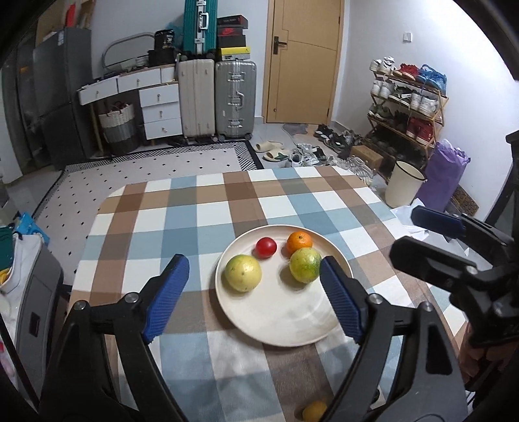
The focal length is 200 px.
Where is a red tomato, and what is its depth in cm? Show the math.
Location: (266, 247)
Edge pixels: (255, 248), (276, 248)
Size in the image = 276 - 255 = 21 px
Actual size ≈ 3.8 cm
Depth = focal length * actual size / size in the image = 200 * 3.8 / 21 = 36.2 cm
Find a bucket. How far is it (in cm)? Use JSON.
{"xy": [404, 188], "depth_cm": 122.6}
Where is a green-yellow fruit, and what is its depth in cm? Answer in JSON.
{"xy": [305, 265], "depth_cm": 29.7}
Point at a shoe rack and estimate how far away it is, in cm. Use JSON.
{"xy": [409, 104], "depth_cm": 116.3}
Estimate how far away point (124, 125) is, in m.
1.702
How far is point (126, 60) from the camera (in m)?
1.594
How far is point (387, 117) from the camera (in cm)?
155.0
